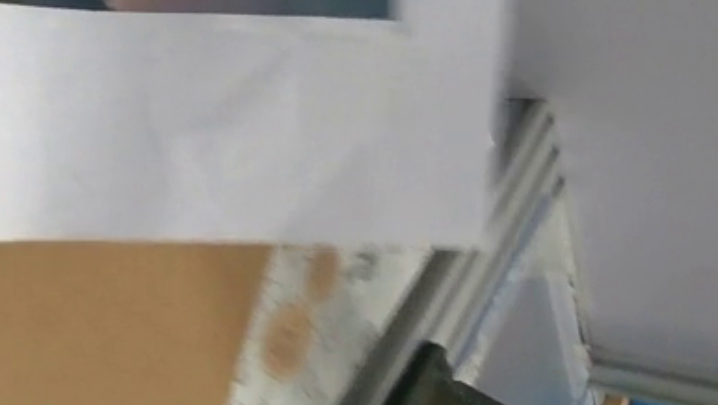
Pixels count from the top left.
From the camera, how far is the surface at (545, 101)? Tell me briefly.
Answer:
The estimated depth of the surface at (545, 101) from the camera is 62.4cm.
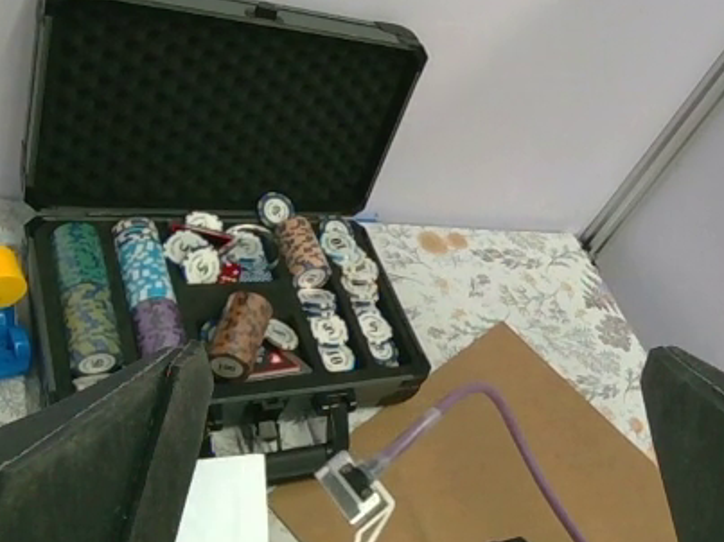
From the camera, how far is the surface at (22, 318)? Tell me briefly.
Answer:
The estimated depth of the surface at (22, 318) from the camera is 65.9cm.
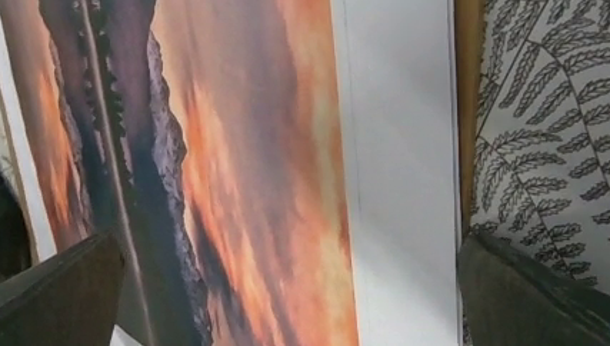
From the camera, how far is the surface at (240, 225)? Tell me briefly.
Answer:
The estimated depth of the surface at (240, 225) from the camera is 22.8cm.
